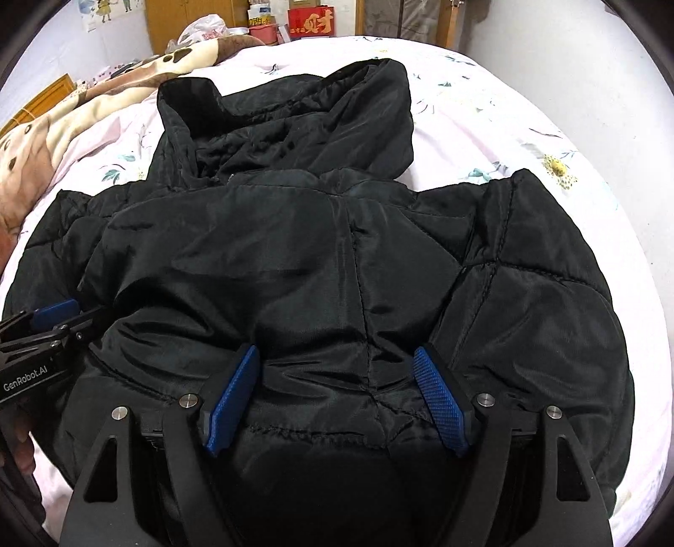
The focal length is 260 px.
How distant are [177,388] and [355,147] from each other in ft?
0.604

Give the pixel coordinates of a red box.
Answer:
(312, 23)

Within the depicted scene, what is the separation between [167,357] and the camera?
0.334 feet

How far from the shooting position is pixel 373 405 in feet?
0.326

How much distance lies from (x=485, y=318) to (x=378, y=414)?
64 millimetres

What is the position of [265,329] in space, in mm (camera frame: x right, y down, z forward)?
(-31, 21, 111)

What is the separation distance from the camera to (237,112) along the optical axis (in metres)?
0.240

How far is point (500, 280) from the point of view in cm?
10.5

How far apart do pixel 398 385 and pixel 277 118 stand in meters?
0.283

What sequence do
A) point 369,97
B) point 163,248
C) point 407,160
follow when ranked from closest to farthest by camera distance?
point 163,248 < point 369,97 < point 407,160

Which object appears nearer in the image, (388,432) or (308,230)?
(388,432)

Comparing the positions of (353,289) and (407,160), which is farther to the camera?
(407,160)

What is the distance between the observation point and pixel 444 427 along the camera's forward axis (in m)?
0.072

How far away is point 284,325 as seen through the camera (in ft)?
0.361

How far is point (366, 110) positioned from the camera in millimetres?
167

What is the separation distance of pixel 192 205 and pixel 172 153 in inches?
7.37

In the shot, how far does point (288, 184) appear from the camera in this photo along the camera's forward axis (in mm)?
132

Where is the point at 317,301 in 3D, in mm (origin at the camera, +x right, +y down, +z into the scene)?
(-8, 8, 111)
